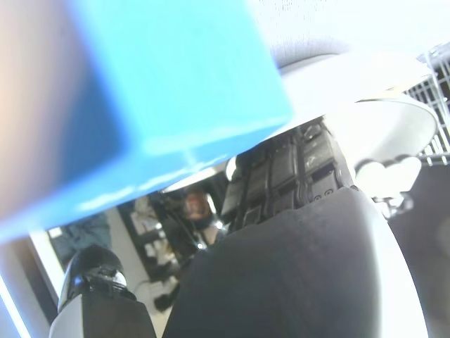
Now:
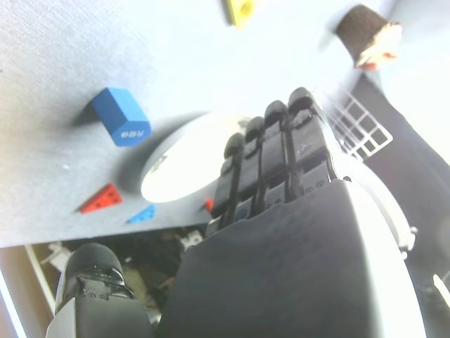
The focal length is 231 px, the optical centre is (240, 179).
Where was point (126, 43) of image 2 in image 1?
out of view
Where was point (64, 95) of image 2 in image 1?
out of view
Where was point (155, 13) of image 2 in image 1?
out of view
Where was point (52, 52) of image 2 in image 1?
out of view
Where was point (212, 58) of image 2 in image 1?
out of view
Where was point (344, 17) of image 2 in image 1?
out of view
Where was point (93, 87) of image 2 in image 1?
out of view
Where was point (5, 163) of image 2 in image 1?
out of view
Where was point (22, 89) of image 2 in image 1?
out of view
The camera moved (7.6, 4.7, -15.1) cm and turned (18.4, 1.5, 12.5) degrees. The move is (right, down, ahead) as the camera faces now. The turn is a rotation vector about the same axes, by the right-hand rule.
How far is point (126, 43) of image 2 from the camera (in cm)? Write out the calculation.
Same point in image 1: out of view, so can't triangulate
Depth by eye: about 15.6 cm
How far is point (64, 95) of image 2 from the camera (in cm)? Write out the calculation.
Same point in image 1: out of view, so can't triangulate
Depth by eye: about 15.8 cm
